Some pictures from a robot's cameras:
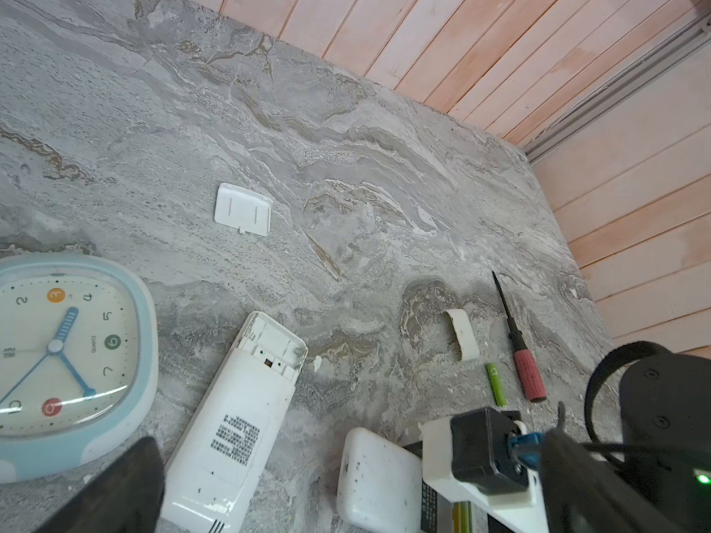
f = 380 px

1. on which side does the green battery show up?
right
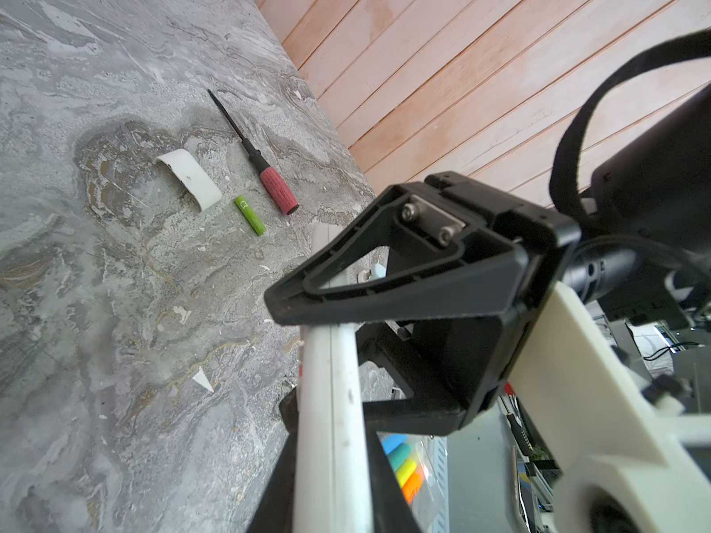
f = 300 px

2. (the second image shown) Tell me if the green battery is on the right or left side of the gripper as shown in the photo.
left
